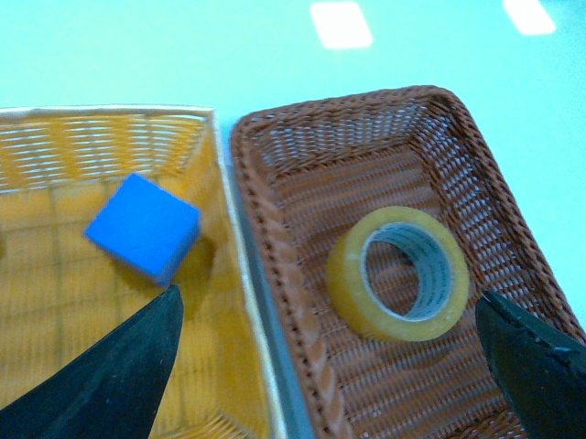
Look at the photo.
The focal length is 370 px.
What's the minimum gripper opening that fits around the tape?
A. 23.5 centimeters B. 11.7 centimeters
B.

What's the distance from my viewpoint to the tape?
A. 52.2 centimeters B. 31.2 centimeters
B.

